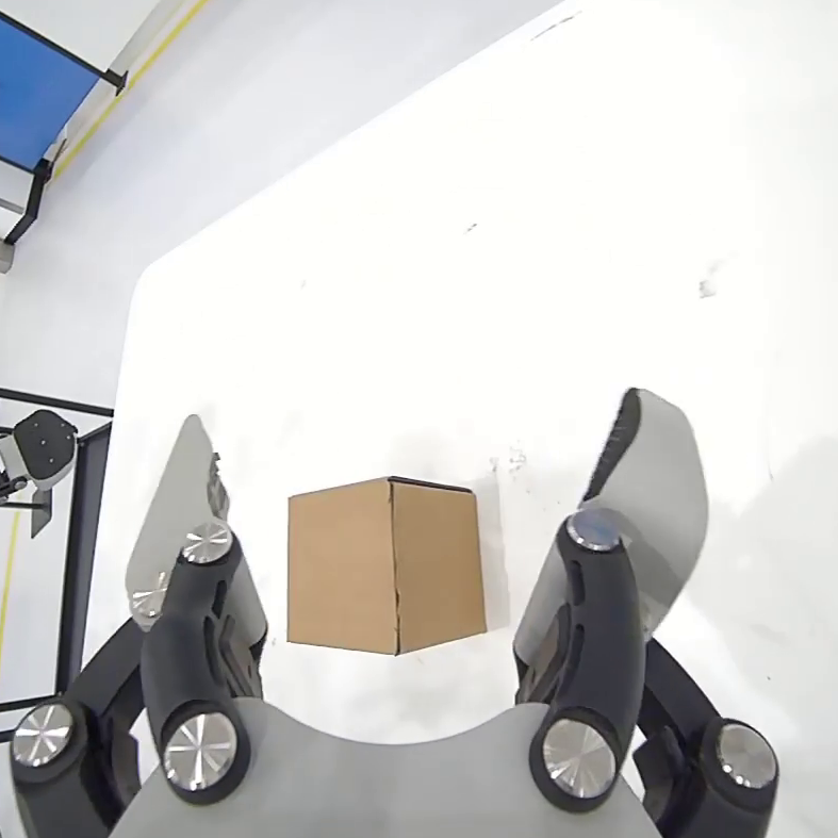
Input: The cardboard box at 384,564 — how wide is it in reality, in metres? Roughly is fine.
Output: 0.11 m
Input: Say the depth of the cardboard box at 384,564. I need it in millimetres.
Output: Maybe 253 mm.
